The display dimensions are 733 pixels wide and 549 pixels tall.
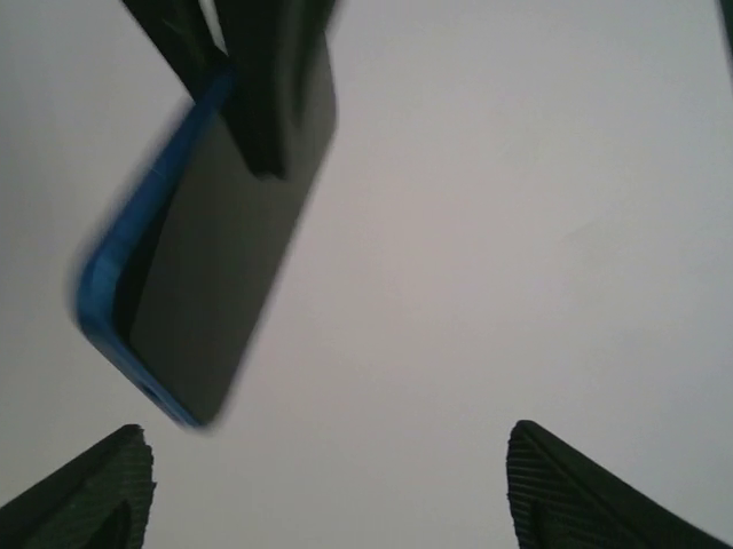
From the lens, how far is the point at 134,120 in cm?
47.6

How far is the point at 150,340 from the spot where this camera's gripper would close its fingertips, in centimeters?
4.5

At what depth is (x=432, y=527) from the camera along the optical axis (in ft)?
1.920

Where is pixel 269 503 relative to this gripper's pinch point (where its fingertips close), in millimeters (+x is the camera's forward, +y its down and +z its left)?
(441, 221, 102)

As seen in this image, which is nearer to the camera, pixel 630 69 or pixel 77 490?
pixel 77 490

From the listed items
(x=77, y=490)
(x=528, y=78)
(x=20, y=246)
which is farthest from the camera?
(x=528, y=78)

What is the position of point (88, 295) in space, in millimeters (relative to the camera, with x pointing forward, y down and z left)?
(86, 4, 51)

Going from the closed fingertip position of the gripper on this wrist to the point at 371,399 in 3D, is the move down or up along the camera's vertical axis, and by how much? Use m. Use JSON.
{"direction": "down", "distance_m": 0.107}

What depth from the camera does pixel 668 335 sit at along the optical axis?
65.0cm

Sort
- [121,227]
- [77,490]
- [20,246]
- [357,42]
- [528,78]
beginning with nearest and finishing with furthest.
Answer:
[77,490] < [121,227] < [20,246] < [357,42] < [528,78]

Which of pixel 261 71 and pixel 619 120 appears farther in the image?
pixel 619 120

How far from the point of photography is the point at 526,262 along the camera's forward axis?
0.594 m

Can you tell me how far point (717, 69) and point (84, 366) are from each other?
815mm

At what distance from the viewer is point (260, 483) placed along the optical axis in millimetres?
532

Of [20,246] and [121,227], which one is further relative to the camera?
[20,246]

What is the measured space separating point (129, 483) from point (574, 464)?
0.073 metres

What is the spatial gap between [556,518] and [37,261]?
1.726ft

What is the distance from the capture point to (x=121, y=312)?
9.0 centimetres

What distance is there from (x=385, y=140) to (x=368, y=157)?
2.7 centimetres

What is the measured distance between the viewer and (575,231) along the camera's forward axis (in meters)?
0.608

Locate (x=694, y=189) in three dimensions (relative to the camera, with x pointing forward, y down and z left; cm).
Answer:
(64.6, -10.6, -40.6)

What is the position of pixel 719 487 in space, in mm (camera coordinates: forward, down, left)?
(682, 282, -463)

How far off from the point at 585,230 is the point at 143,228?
0.602 m

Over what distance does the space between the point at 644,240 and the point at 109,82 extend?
2.084 feet

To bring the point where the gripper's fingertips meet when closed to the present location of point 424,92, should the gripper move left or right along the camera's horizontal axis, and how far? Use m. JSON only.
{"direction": "right", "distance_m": 0.068}

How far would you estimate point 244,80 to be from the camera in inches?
4.72

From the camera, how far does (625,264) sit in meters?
0.628
